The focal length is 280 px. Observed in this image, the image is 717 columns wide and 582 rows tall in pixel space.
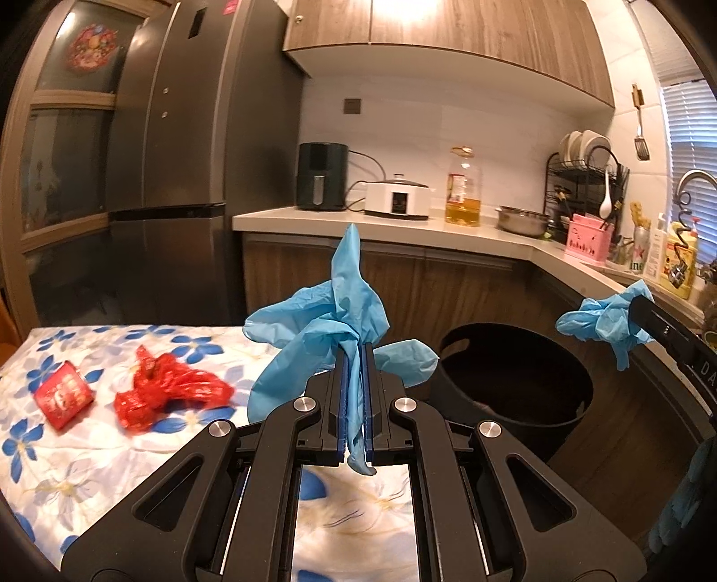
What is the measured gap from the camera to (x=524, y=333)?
0.372 metres

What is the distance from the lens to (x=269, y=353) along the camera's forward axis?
424 millimetres

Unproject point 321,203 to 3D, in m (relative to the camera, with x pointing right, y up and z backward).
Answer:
(-0.139, 0.335, -1.076)

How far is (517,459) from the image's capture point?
0.051 meters

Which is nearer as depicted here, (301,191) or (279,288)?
(279,288)

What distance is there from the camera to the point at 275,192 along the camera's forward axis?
3.711 feet

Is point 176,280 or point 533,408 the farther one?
point 176,280

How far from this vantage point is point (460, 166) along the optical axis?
3.310 ft

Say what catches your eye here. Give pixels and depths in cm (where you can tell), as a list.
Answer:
- crumpled blue glove [332,323]: 12.0 cm
- red can [63,394]
- red plastic bag [166,390]: 23.4 cm
- black bin [516,381]: 37.8 cm
- dark fridge [188,157]: 68.7 cm
- floral tablecloth [90,448]

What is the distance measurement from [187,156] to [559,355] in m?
1.065

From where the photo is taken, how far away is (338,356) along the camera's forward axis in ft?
0.356

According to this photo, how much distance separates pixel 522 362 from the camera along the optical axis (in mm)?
373

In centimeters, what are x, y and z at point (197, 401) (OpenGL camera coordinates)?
(-19.3, -14.3, -27.2)

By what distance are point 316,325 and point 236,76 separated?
0.960 meters

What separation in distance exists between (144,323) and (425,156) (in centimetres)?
155.4

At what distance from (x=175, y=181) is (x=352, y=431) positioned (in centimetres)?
95.9

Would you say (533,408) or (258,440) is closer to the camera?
(258,440)

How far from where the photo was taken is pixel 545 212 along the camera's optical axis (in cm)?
115.7
